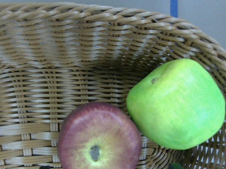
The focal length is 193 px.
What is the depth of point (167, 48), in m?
0.193
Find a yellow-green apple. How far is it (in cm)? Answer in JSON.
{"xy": [176, 104], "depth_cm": 16.2}
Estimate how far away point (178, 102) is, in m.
0.162
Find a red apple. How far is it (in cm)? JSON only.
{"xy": [99, 146], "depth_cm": 15.3}
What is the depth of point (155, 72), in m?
0.187
